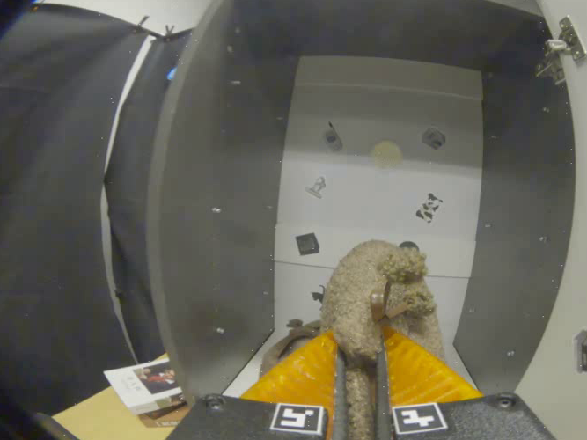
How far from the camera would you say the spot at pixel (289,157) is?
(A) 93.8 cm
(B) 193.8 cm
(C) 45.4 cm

(C)

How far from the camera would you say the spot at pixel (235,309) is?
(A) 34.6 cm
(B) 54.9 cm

(A)

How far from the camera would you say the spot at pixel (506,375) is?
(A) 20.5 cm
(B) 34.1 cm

(A)

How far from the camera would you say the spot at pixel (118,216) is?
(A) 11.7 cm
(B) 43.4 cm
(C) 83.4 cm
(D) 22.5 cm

(C)

